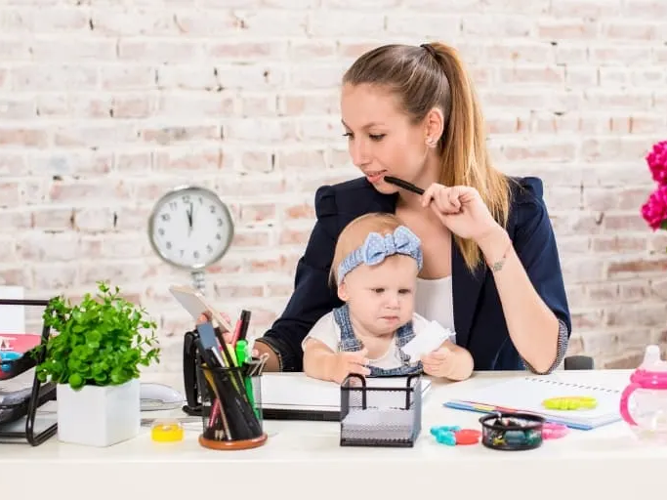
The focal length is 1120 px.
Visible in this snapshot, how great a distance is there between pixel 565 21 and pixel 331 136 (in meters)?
0.87

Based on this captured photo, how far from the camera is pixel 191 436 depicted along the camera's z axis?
155cm

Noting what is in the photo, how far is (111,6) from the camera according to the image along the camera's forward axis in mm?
3415

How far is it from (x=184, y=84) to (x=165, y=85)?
56 millimetres

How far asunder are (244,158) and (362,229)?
58.2 inches

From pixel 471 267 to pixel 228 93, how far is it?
59.6 inches

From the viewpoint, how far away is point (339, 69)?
3.51 meters

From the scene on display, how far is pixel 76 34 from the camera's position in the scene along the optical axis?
3.41 metres

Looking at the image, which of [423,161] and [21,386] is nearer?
[21,386]

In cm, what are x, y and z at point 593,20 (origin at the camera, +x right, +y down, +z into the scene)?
(86, -76, 367)

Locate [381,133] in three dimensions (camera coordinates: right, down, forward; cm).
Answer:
(9, -22, 214)

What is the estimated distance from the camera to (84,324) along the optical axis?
1.52 metres

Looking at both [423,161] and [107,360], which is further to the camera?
[423,161]

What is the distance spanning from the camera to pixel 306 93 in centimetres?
351

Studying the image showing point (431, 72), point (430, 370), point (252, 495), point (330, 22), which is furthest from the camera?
point (330, 22)

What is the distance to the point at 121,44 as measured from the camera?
11.2ft

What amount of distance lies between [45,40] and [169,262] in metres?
0.76

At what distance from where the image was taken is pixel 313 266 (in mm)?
2323

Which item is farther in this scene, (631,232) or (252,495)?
(631,232)

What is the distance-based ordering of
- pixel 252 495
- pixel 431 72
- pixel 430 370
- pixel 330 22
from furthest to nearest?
pixel 330 22, pixel 431 72, pixel 430 370, pixel 252 495

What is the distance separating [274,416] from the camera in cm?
165

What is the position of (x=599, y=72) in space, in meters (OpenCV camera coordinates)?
(0.88, -0.59, 3.69)

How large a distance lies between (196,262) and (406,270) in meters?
1.63
